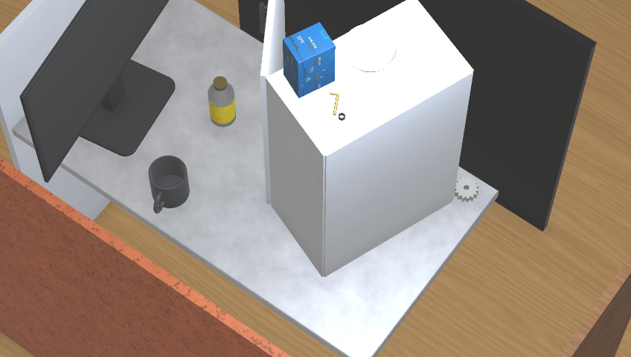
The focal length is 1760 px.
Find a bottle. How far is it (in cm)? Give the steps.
Location: (222, 103)
Edge pixels: (208, 102), (234, 100)
Size in the image = √((234 − 208)² + (102 − 100)²) = 26 px
Real size ≈ 5.6 cm
Depth = focal length × real size ÷ size in the image = 1760 × 5.6 ÷ 26 = 379.1 cm
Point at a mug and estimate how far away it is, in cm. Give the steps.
Location: (168, 182)
Edge pixels: (165, 155), (172, 207)
Size in the image = √((172 − 165)² + (207 − 155)²) = 52 px
Real size ≈ 11.4 cm
Depth = focal length × real size ÷ size in the image = 1760 × 11.4 ÷ 52 = 385.8 cm
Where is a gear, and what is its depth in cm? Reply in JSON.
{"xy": [466, 185], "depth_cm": 380.2}
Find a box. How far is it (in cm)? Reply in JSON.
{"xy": [309, 59], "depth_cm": 319.0}
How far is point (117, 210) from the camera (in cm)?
459.4
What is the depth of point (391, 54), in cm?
332.1
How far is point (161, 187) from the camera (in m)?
3.717
